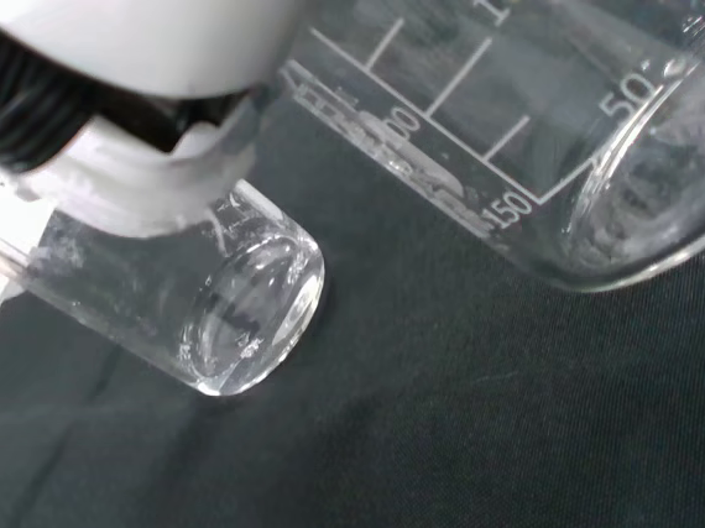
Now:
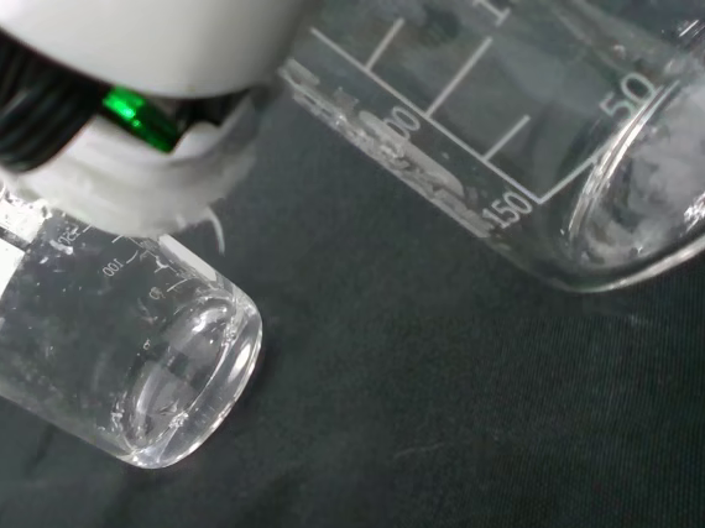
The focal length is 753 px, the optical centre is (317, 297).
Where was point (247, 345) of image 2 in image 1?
[311, 282]
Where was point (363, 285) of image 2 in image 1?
[426, 225]
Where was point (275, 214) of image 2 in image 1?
[327, 156]
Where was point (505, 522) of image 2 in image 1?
[582, 440]
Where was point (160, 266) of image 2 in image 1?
[233, 206]
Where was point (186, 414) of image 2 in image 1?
[256, 346]
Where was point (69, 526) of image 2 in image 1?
[140, 448]
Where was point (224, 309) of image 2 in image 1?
[287, 248]
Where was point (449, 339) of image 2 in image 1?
[519, 277]
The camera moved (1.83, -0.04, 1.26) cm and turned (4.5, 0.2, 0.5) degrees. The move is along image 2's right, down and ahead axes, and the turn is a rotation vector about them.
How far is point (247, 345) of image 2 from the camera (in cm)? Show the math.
In image 1: (311, 282)
Lens distortion: small
Without the rotation = (311, 282) rotated by (-4.5, -0.2, -0.5) degrees = (308, 341)
Shift in x = 308 - 247 = 61 px
Pixels from centre = 308 - 317 = -9 px
Depth = (focal length * move right - pixels from centre * move ahead) / shift = (753 * 1.83 - (-9) * 1.26) / 61 = (1377.99 - (-11.34)) / 61 = 1389.33 / 61 = 22.8 cm
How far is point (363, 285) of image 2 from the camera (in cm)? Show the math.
In image 1: (426, 225)
Lens distortion: small
Without the rotation = (426, 225) rotated by (-4.5, -0.2, -0.5) degrees = (422, 283)
Shift in x = 422 - 363 = 59 px
Pixels from centre = 422 - 317 = 105 px
Depth = (focal length * move right - pixels from centre * move ahead) / shift = (753 * 1.83 - 105 * 1.26) / 59 = (1377.99 - 132.3) / 59 = 1245.69 / 59 = 21.1 cm
